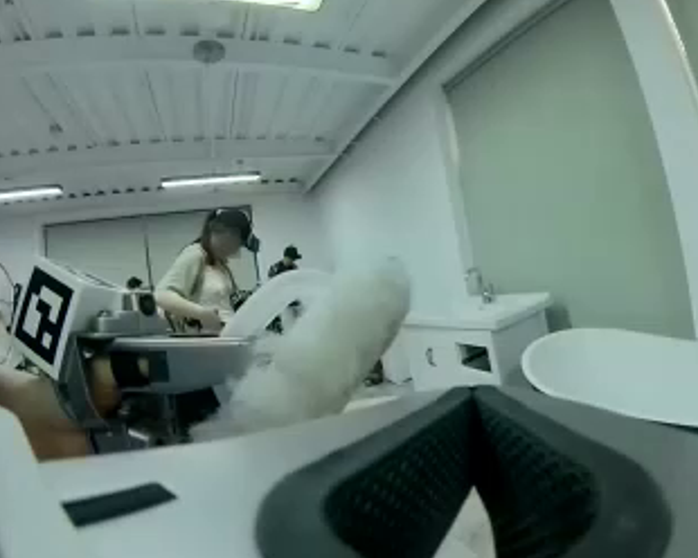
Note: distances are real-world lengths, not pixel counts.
direct distance pixel (x=692, y=412)–pixel (x=491, y=95) - 2.17m
farther-by pixel (x=584, y=3) vs pixel (x=692, y=412) - 0.22m
distance from camera to pixel (x=248, y=190) - 5.20m
pixel (x=669, y=37)–pixel (x=516, y=77) distance - 1.03m
shallower of pixel (x=491, y=95) and pixel (x=669, y=37) - Pixel (x=669, y=37)
pixel (x=516, y=77) z distance from camera - 1.69m
